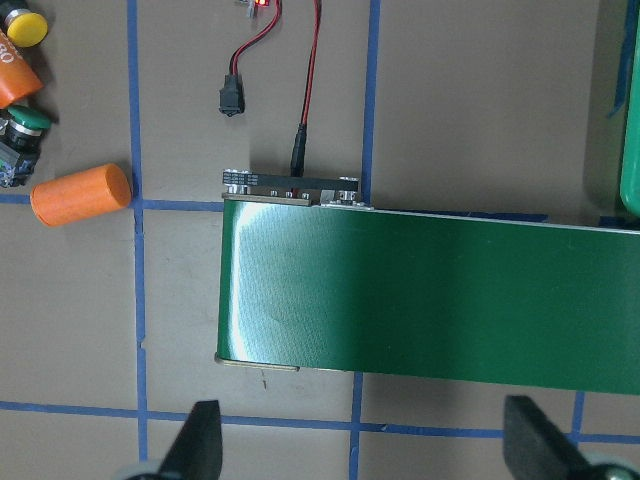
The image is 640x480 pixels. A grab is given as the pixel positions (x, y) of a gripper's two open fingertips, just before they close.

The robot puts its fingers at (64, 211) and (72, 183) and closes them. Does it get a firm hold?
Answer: No

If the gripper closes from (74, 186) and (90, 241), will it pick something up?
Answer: No

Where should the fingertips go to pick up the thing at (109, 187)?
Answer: [[77, 164], [97, 226]]

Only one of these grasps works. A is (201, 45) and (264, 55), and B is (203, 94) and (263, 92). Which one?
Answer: B

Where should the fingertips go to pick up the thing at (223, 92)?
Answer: [[213, 93], [253, 97]]

